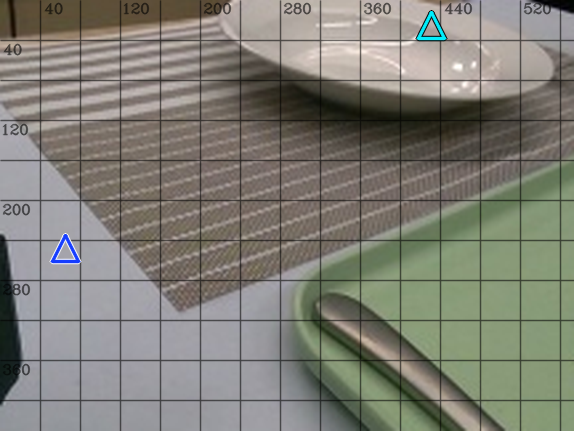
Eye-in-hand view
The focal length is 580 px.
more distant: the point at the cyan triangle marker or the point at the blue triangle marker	point at the cyan triangle marker
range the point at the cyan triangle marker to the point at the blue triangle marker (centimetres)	34
